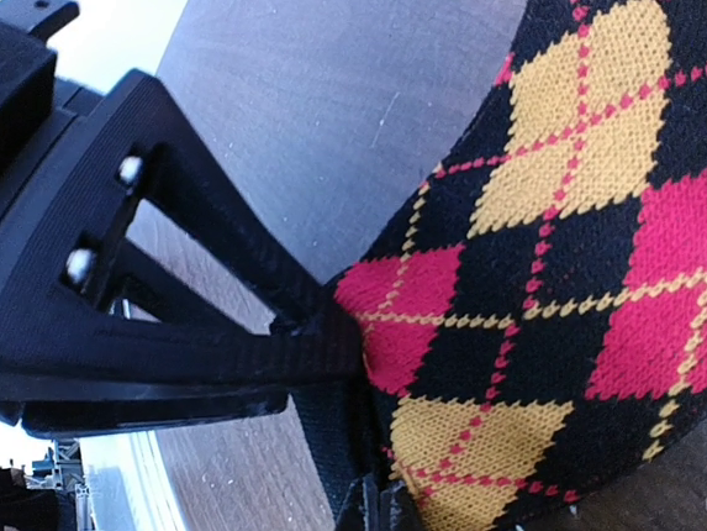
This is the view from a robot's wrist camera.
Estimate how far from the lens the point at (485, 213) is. 8.3 cm.
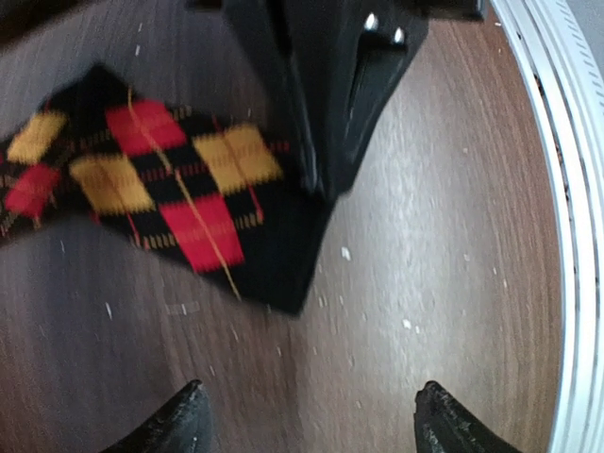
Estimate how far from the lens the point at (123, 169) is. 14.8 cm.
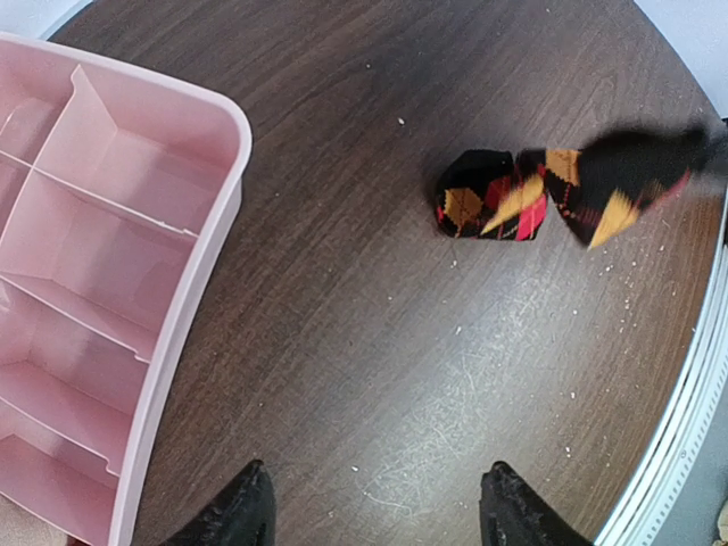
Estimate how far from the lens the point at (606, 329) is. 30.9 cm.
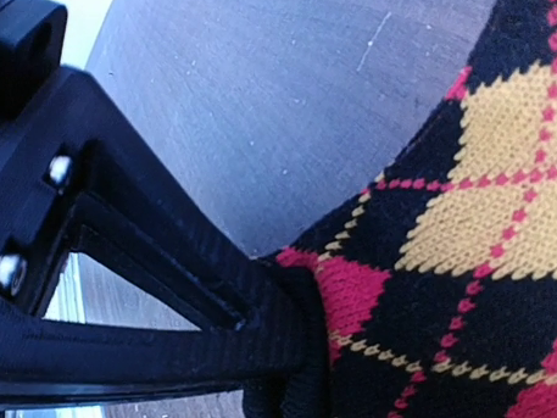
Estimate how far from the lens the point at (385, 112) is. 9.4 cm.
